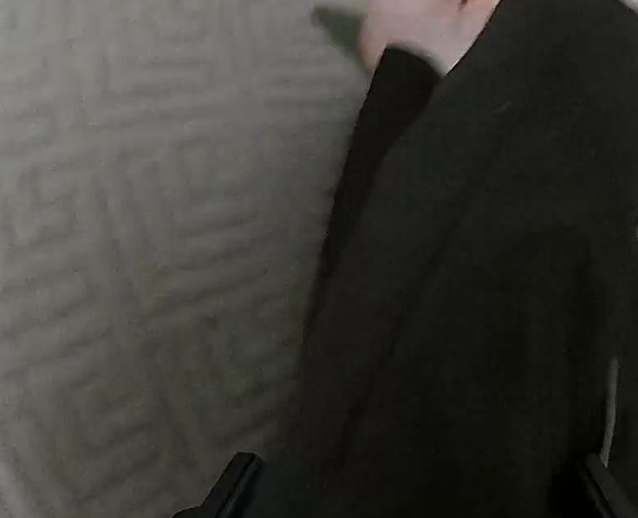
**Question:** How far back from the lens is the point at (188, 14)? Roughly is fine.
**Answer:** Around 0.12 m

**Question:** Which lies at a shorter distance from the camera: the point at (352, 130) or the point at (225, 11)?
**Answer:** The point at (225, 11)

**Question:** So which is further, the point at (273, 35) or the point at (458, 19)?
**Answer:** The point at (458, 19)

**Question:** How far away from the viewer does the point at (223, 34) sit? Roughly is fine.
**Answer:** Around 0.13 m

**Question:** Estimate depth: the point at (274, 36). Roughly is fine.
**Answer:** Around 0.14 m

**Question:** Can you estimate how far the point at (223, 34) is from the point at (274, 36)? Roughly is fine.
**Answer:** Around 0.02 m

